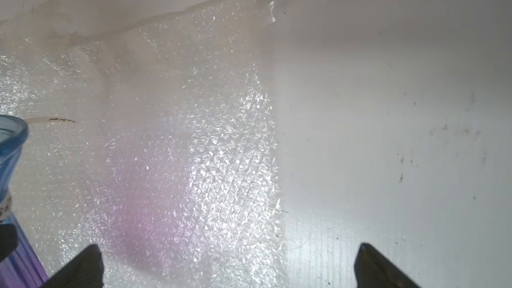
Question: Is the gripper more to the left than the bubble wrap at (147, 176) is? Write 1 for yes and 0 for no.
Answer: 0

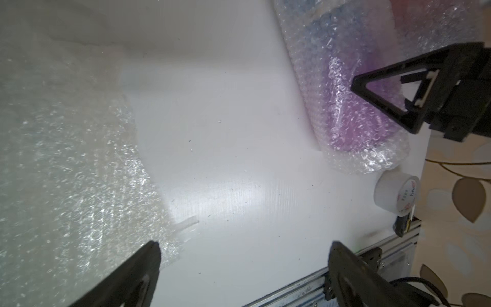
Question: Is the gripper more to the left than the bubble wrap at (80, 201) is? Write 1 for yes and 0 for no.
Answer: 0

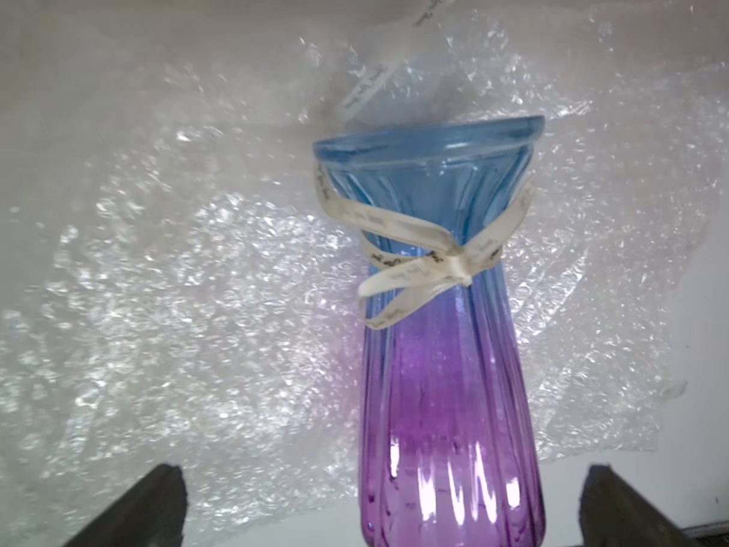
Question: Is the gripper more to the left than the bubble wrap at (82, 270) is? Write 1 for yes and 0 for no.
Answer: 0

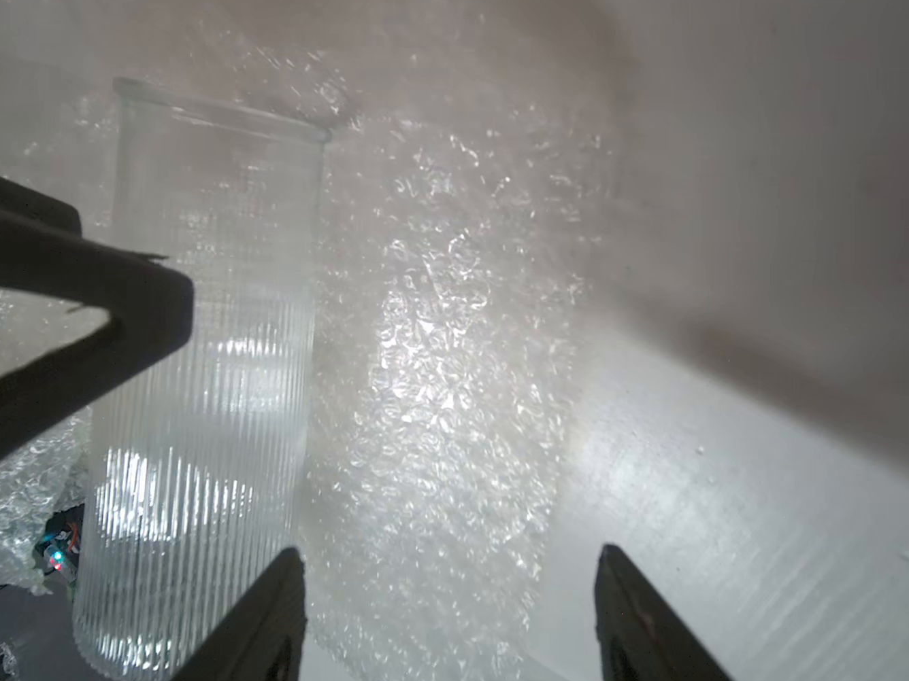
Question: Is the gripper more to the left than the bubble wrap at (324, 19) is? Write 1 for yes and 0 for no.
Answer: 0

